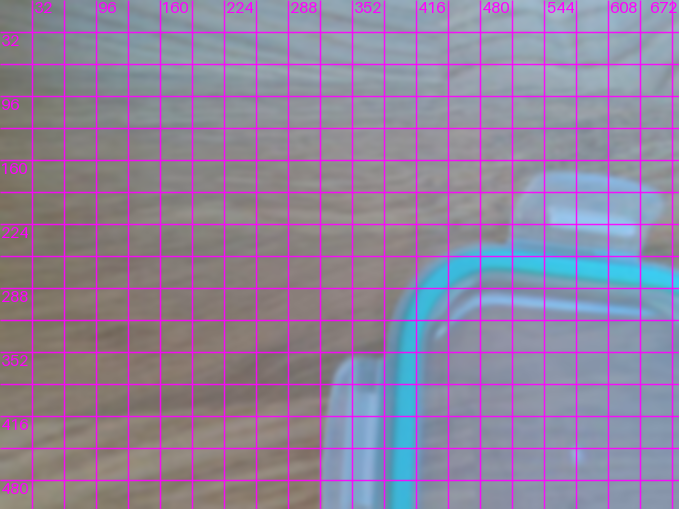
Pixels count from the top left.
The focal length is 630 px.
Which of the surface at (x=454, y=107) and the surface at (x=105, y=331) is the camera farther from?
surface at (x=454, y=107)
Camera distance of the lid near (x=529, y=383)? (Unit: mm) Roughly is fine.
214
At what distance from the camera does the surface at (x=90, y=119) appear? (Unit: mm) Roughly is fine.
195
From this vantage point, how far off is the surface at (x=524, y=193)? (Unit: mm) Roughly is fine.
224
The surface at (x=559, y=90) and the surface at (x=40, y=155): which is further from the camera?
surface at (x=559, y=90)
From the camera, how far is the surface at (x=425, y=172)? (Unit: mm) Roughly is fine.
217
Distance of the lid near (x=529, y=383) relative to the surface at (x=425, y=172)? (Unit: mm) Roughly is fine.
79
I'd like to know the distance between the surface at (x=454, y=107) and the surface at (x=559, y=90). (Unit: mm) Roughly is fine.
42
